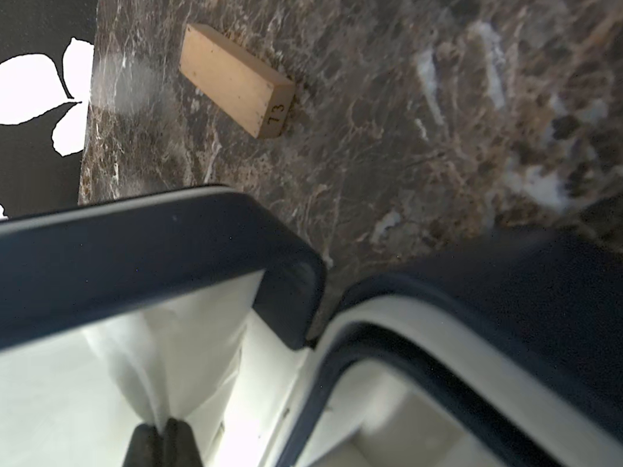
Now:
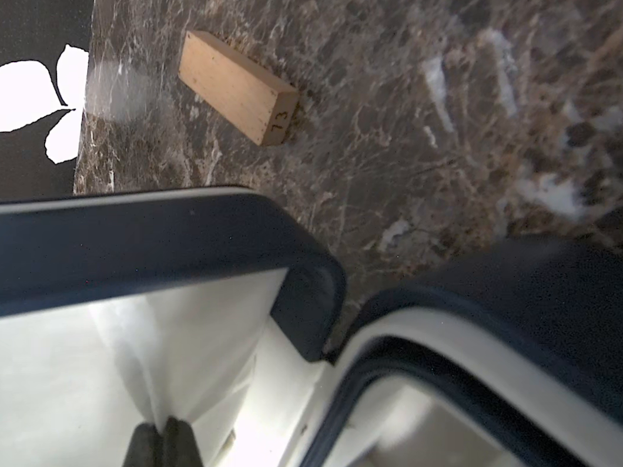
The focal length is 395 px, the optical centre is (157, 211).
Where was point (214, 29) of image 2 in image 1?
[214, 22]
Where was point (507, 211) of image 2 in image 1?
[494, 203]
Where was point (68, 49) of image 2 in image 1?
[74, 42]
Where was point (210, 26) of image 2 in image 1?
[210, 19]
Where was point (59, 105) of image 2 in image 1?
[65, 98]
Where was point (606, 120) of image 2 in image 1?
[591, 113]
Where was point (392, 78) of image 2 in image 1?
[385, 71]
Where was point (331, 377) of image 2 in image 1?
[311, 362]
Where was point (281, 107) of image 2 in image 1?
[278, 100]
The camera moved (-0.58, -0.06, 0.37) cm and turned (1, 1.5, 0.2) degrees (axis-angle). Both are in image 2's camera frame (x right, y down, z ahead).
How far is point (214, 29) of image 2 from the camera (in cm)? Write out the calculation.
Same point in image 1: (214, 22)
Lens distortion: small, but non-square pixels can throw off triangulation
Estimated depth: about 21.3 cm
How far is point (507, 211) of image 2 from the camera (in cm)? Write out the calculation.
Same point in image 1: (494, 203)
Lens distortion: small
Without the rotation = (494, 203) rotated by (-1, -1.5, -0.2) degrees = (476, 209)
Disparity in x = 476 - 507 = -31 px
Pixels from centre = 476 - 157 = 319 px
Depth = (focal length * move right - pixels from centre * move ahead) / disparity = (395 * (-0.58) - 319 * 0.37) / (-31) = (-229.1 - 118.03) / (-31) = -347.13 / (-31) = 11.2 cm
